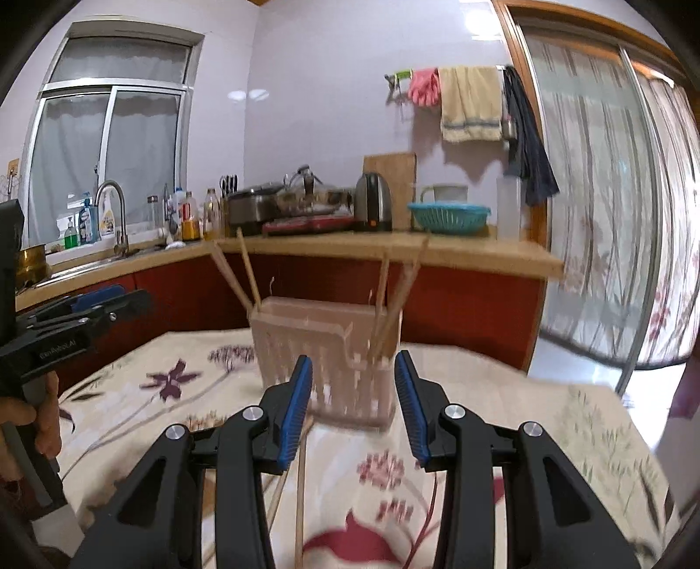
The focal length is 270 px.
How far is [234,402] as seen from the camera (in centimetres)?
36.0

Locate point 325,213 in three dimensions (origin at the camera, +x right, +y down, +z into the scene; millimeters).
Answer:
(-103, -314, 994)

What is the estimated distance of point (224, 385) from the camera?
0.399 meters

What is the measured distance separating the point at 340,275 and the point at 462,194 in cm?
54.5

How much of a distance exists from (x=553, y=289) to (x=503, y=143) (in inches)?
28.38

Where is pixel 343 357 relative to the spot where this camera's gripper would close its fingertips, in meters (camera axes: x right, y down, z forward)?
(-0.011, 0.030, 0.154)

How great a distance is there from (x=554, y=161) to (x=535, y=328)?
964 mm

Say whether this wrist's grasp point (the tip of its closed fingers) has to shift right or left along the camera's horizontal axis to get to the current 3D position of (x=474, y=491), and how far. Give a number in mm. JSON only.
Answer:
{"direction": "right", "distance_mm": 29}

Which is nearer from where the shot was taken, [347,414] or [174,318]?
[347,414]

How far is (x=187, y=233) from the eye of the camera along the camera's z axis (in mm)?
1190

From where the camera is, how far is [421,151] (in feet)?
3.369

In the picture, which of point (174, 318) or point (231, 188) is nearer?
point (174, 318)

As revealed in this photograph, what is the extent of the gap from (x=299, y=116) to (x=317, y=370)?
1.517 metres

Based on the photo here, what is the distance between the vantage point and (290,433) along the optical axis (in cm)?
7.8

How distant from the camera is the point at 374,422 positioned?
30.6 centimetres

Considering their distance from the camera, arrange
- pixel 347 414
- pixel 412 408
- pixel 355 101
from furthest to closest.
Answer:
1. pixel 355 101
2. pixel 347 414
3. pixel 412 408

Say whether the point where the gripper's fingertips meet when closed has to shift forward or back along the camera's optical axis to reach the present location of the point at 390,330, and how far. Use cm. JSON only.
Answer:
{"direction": "forward", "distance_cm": 17.7}

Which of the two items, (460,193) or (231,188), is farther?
(231,188)

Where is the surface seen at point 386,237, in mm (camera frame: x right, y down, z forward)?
(101, -172, 786)

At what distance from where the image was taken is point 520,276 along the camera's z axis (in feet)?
1.577

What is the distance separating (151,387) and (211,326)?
2.223 feet

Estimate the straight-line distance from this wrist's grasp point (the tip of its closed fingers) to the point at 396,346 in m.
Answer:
0.184

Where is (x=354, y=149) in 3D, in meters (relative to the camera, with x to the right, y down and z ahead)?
(0.010, -0.717, 1.183)

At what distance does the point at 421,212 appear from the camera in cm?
87.3

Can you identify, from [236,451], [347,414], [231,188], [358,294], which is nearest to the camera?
[236,451]

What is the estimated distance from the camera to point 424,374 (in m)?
0.438

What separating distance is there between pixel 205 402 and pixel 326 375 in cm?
22.0
